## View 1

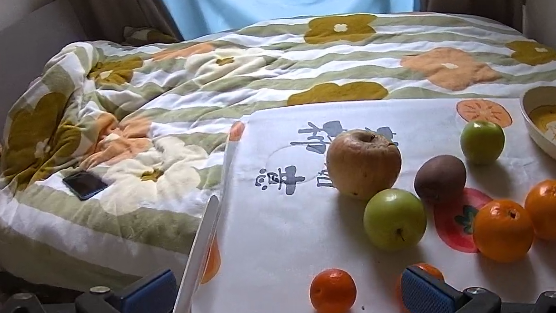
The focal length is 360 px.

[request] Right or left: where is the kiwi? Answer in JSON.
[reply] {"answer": "right"}
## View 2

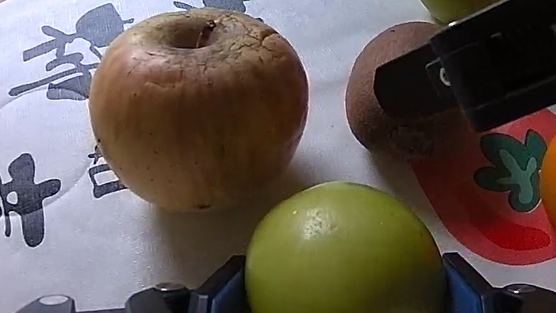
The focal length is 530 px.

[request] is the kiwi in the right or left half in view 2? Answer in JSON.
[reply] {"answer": "right"}
